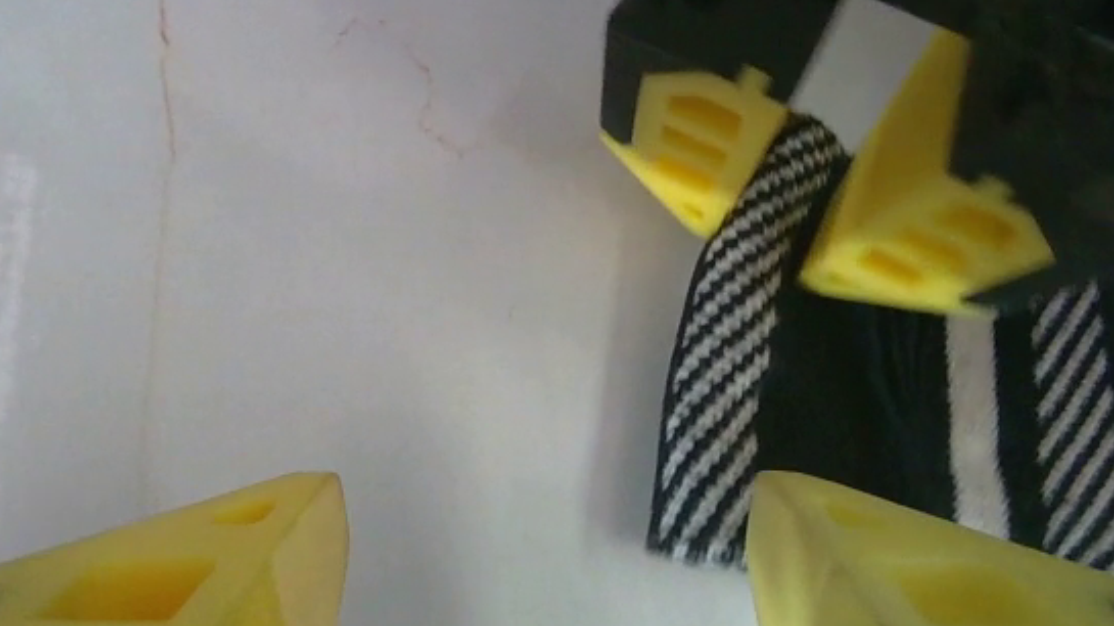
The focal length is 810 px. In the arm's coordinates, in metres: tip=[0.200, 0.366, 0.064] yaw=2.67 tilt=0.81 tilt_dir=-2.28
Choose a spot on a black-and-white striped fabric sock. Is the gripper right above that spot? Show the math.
Black-and-white striped fabric sock: pixel (1039, 426)
Spot straight below the gripper: (478, 504)
Gap right in the picture: about 0.121 m
Gap up in the picture: about 0.016 m
Picture right, in the arm's axes = (cos(yaw), sin(yaw)) = (cos(2.67), sin(2.67)) = (-0.891, 0.454)
Picture up, in the arm's axes = (-sin(yaw), cos(yaw)) = (-0.454, -0.891)
Move = gap right * picture right + gap up * picture up = 0.121 * (-0.891, 0.454) + 0.016 * (-0.454, -0.891) = (-0.115, 0.041) m
Target = tip + move = (0.200, 0.366) + (-0.115, 0.041) = (0.085, 0.407) m
Length of the move = sqrt((-0.115)^2 + 0.041^2) = 0.122 m
Lined up (within 0.02 m)? 0.122 >= 0.02, so no
